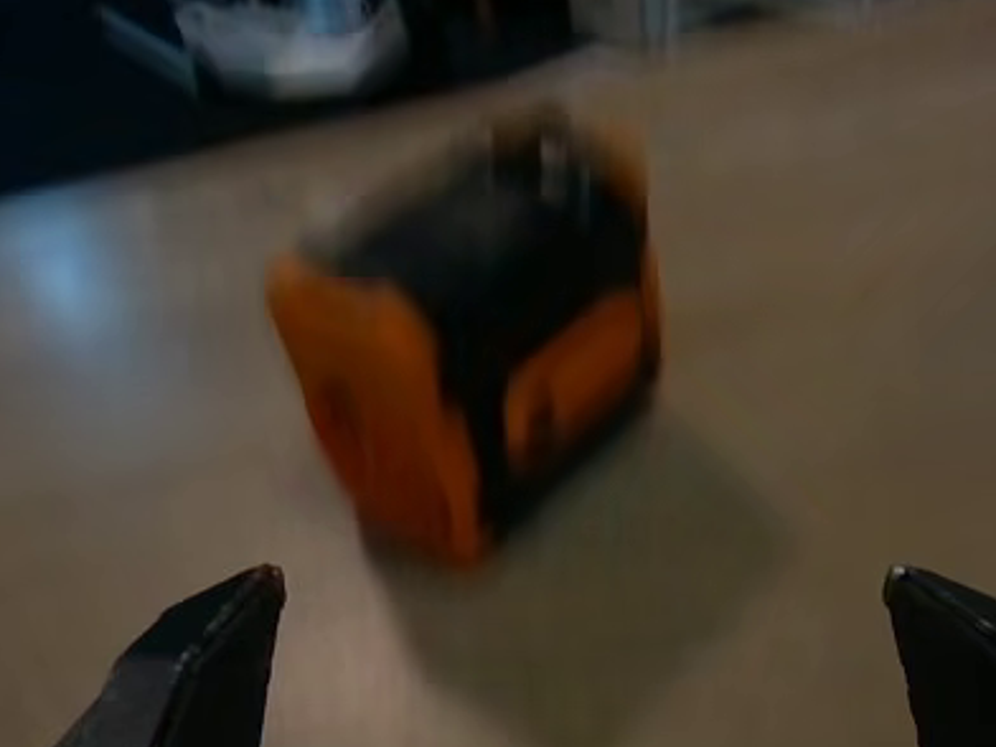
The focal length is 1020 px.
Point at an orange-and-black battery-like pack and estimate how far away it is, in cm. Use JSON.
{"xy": [471, 356], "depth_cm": 21.7}
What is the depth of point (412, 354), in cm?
20.9
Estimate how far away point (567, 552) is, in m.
0.252
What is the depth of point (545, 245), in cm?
22.4
